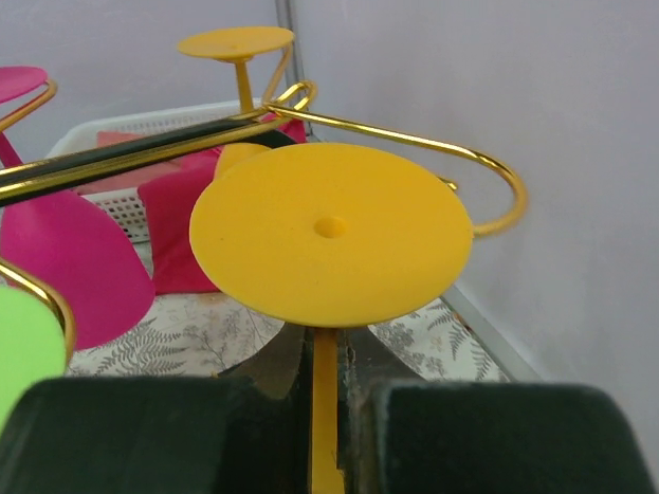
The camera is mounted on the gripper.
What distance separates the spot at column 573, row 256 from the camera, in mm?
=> 314 mm
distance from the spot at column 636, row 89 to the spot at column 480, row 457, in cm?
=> 28.3 cm
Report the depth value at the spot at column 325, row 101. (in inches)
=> 28.4 in
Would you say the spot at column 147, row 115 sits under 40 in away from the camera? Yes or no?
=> Yes
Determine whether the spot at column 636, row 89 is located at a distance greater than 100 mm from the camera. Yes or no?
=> Yes
